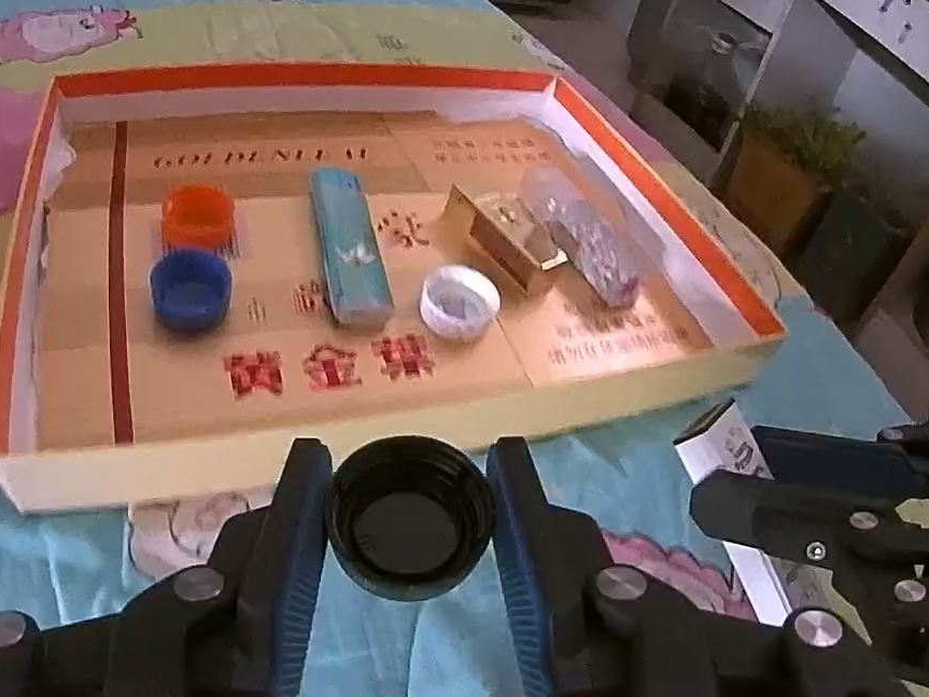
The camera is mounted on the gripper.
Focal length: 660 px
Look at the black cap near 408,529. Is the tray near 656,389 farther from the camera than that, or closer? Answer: farther
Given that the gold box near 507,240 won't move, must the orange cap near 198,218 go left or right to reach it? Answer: right
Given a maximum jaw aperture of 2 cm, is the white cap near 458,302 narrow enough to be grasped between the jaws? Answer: nope
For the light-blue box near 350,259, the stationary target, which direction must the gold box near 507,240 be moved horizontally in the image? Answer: left
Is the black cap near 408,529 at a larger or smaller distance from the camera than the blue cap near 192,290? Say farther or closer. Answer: closer
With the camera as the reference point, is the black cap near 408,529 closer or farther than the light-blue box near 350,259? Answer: closer
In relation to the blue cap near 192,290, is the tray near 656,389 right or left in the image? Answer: right
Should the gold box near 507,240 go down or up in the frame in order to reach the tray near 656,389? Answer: down
